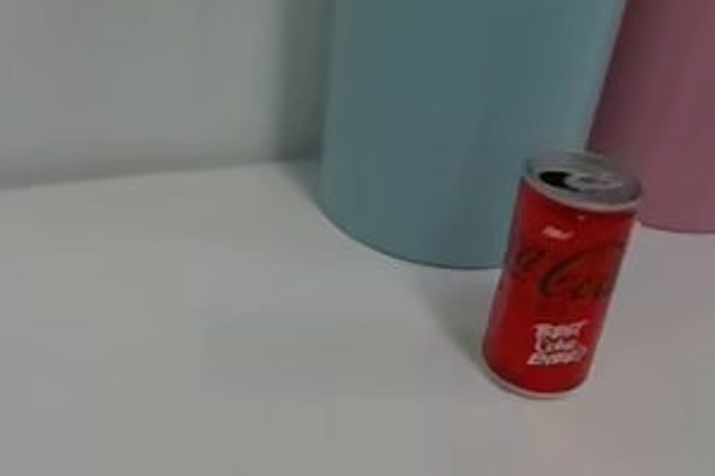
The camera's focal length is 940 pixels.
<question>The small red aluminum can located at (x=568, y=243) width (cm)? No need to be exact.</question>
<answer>~5 centimeters.</answer>
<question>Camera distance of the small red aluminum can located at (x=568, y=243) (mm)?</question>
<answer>~387 millimeters.</answer>
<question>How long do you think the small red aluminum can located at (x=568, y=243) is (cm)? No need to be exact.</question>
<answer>~11 centimeters.</answer>
